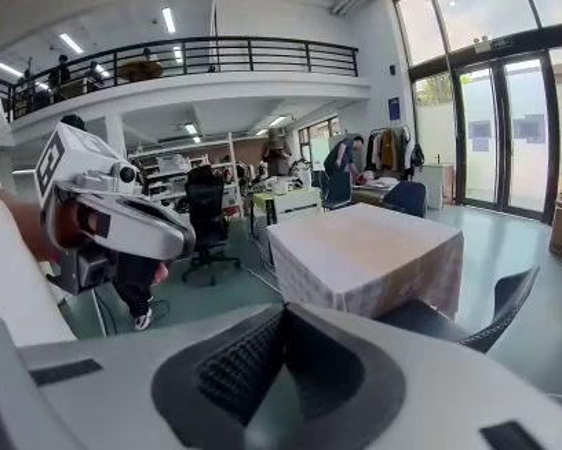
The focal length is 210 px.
[request] quick q: the spot at <368, 80> farther from cam than the spot at <252, 150>? Write 1 for yes and 0 for no.
[reply] 0
[request] I want to know how far the spot at <105, 297> is from the camera. Report lengths in metres.
[reply] 2.02 m.
[request] Quick sanity check: the spot at <409, 114> more than 5 m out from the camera? Write 1 for yes and 0 for no.
[reply] 0
[request] Looking at this photo, what's the depth of the spot at <397, 262>? Report lengths in metres.
[reply] 0.64 m.
[request] Tell me the distance between the spot at <409, 114> and the spot at <397, 262>. Report lengths in metres.
[reply] 4.34 m.
[request] For this image, determine the depth of the spot at <196, 300>. Report lengths in metres.
[reply] 1.82 m.
[request] What depth would a depth sensor at the camera report for the spot at <353, 215>? Report lengths in metres.
[reply] 1.17 m.
[request] So how far is the spot at <368, 80> from the spot at <252, 150>? Report lengths in metres.
[reply] 4.46 m.
